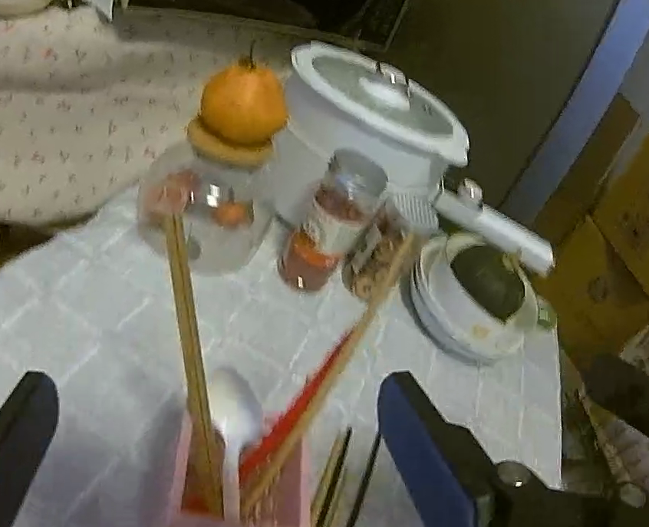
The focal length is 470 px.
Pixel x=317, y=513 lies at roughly 0.329 m from the camera.
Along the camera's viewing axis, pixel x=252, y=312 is 0.447 m out.
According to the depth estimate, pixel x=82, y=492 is 0.259 m from the camera.
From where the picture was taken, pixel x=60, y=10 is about 0.447 m away.
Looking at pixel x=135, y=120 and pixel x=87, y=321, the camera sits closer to pixel x=87, y=321.
